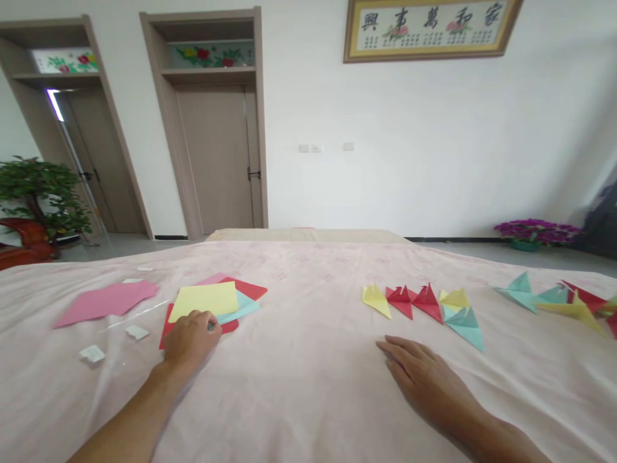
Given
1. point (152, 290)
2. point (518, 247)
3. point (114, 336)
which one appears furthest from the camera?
point (518, 247)

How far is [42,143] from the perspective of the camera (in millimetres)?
1491

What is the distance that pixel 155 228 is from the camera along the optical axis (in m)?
2.015

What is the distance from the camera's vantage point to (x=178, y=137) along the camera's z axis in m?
1.685

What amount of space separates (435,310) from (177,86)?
256.2 cm

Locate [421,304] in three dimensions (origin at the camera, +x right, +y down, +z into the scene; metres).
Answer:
(0.269, 0.234, 0.540)

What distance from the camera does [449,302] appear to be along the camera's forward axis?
1.823 feet

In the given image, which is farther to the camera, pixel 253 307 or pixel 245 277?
pixel 245 277

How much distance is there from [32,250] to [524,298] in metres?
2.555

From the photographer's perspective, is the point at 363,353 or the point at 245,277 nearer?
the point at 363,353

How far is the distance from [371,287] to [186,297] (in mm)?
476

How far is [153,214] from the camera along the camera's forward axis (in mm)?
1929

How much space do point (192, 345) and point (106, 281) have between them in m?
0.482

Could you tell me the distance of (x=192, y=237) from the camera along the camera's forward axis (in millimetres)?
2075

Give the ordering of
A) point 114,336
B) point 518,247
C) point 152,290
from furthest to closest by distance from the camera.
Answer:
point 518,247
point 152,290
point 114,336

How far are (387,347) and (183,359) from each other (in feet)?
1.121

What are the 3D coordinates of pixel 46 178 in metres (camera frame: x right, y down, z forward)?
(-2.169, -0.588, 1.347)

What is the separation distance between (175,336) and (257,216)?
2.081m

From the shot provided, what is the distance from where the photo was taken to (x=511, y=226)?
7.889 ft

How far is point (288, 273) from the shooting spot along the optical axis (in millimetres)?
654

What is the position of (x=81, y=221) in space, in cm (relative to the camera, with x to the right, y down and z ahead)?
(-222.0, -12.7, 165.2)

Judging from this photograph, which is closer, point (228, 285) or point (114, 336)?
point (114, 336)

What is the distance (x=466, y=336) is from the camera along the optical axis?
45.0 cm
